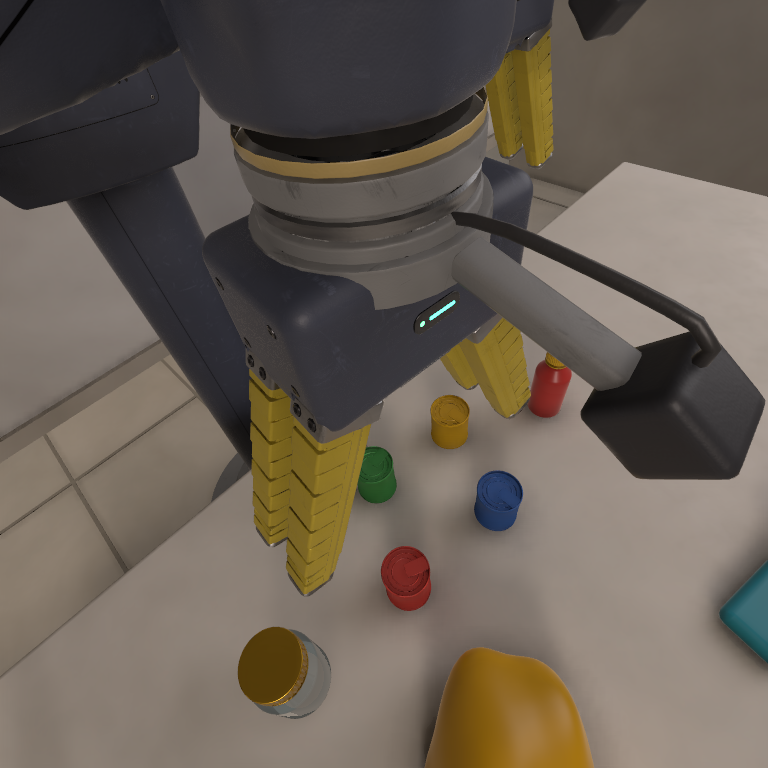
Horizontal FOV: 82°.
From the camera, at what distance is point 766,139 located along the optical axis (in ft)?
5.771

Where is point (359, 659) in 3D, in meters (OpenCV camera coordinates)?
(-0.025, 0.277, 0.445)

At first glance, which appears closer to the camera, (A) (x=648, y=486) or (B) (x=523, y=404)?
(B) (x=523, y=404)

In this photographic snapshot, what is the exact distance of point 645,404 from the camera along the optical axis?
88 millimetres

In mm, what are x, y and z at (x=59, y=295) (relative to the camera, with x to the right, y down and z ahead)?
(-736, -201, 1003)

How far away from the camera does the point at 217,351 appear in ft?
2.658

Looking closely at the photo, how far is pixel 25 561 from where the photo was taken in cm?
137.7

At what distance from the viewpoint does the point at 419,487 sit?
55.8cm

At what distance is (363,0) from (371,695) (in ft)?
1.660

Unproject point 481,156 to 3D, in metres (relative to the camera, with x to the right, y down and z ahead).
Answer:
(0.023, -0.054, 0.105)

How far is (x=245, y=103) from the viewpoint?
8.3 cm

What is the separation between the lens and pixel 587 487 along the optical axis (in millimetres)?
536

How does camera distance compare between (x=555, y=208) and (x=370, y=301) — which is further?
(x=555, y=208)

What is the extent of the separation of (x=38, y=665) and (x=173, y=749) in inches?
7.29

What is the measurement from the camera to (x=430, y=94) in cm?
8.0

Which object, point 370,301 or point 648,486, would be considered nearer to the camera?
point 370,301

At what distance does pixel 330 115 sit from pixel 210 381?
2.765 ft

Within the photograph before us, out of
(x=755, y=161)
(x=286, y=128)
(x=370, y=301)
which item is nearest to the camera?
(x=286, y=128)

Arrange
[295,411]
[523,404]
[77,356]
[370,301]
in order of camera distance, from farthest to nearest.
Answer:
1. [77,356]
2. [523,404]
3. [295,411]
4. [370,301]

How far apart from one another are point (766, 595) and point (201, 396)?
909 mm

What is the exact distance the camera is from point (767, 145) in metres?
1.768

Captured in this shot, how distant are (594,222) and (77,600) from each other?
166.8cm

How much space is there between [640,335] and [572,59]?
6.735 feet
